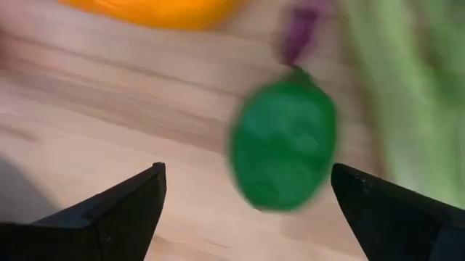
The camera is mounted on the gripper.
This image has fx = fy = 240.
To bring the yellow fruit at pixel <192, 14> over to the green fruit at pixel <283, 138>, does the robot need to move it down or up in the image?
Down.
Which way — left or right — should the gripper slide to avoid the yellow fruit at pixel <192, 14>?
Right.
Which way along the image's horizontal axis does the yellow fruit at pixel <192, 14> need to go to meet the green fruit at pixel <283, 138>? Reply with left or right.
Right.
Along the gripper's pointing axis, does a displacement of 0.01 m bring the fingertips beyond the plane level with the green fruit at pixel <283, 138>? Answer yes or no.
No.
